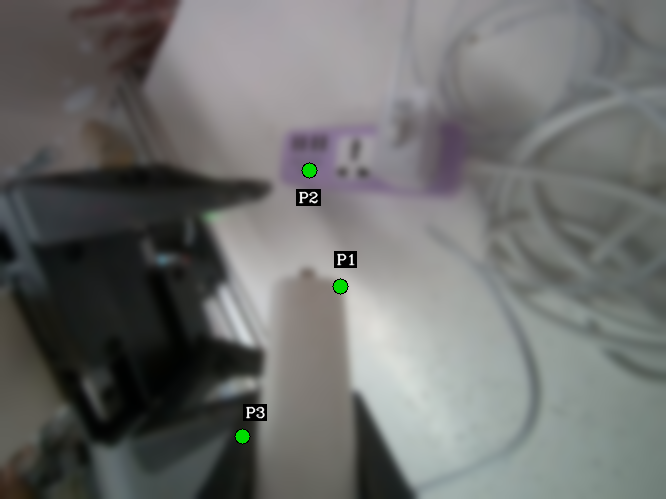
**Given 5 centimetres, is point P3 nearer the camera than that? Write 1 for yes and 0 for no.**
0

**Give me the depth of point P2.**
26.0 centimetres

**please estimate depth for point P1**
9.8 centimetres

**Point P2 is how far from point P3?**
22.0 centimetres

